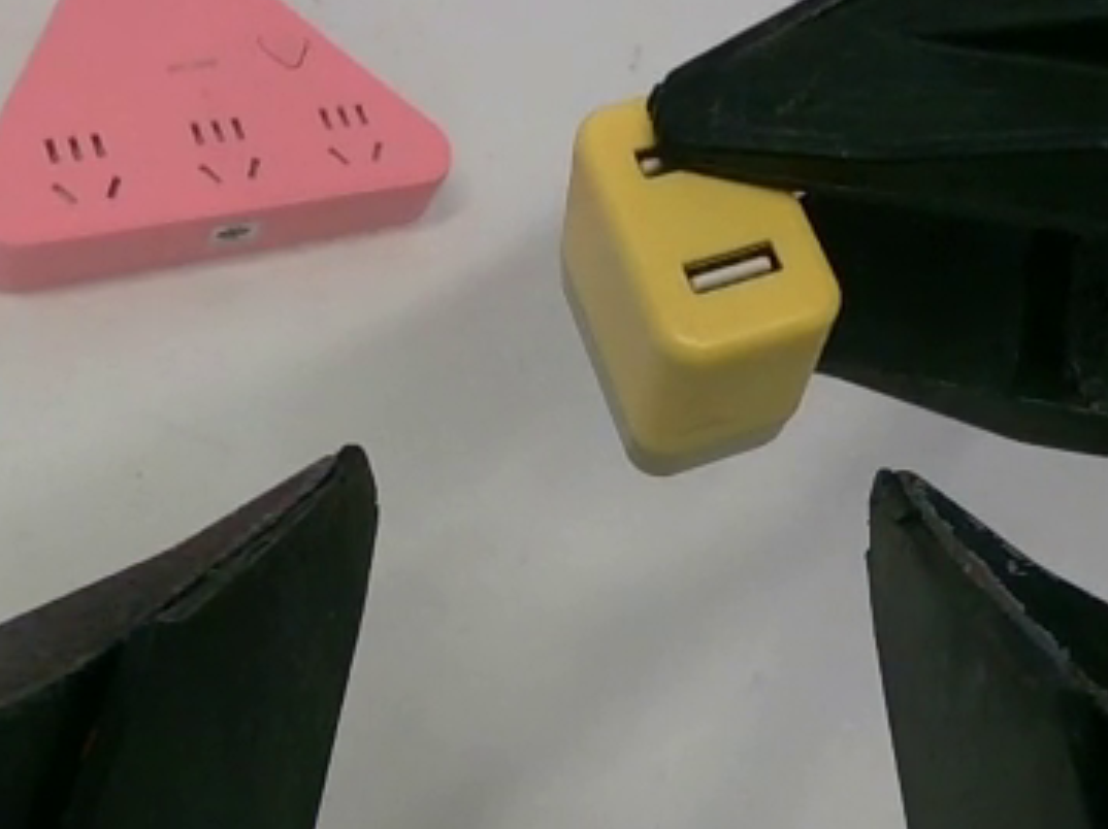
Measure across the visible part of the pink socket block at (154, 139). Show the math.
Actual size ~ 10.1 cm
Opposite edges: (24, 72), (334, 233)
Size in pixels = sqrt((334 - 24)**2 + (233 - 72)**2) = 349 px
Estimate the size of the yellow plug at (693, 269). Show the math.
Actual size ~ 5.1 cm
Opposite edges: (628, 103), (761, 443)
Size in pixels = sqrt((761 - 628)**2 + (443 - 103)**2) = 365 px
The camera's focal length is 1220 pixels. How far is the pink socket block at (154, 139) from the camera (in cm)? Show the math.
Distance from the camera = focal length * actual size / size in pixels = 1220 * 10.1 / 349 = 35.3 cm
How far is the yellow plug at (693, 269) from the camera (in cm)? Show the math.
Distance from the camera = focal length * actual size / size in pixels = 1220 * 5.1 / 365 = 17.0 cm
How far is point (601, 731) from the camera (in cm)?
35.3
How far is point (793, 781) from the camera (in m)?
0.37
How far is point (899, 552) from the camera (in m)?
0.13
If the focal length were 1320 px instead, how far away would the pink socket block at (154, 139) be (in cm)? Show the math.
Distance from the camera = focal length * actual size / size in pixels = 1320 * 10.1 / 349 = 38.2 cm
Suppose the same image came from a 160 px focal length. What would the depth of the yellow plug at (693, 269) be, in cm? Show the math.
Distance from the camera = focal length * actual size / size in pixels = 160 * 5.1 / 365 = 2.2 cm
